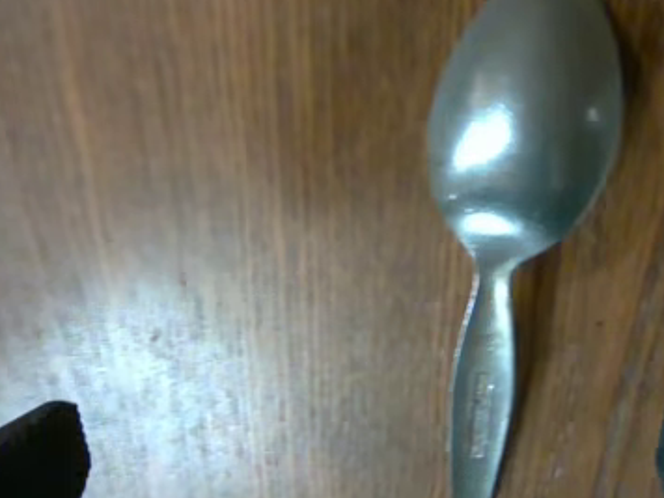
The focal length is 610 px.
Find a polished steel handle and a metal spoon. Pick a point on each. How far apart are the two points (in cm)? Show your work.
Polished steel handle: at (484, 372), depth ~ 11.0 cm
Metal spoon: at (526, 120), depth ~ 8.7 cm
Gap in the image plane ~ 4.2 cm
Depth gap = 11.0 - 8.7 = 2.3 cm
Total distance = sqrt(gap in the image plane**2 + depth gap**2) = sqrt(4.2**2 + 2.3**2) = 4.8 cm
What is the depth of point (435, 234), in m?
0.113
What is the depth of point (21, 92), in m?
0.116
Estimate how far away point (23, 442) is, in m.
0.080
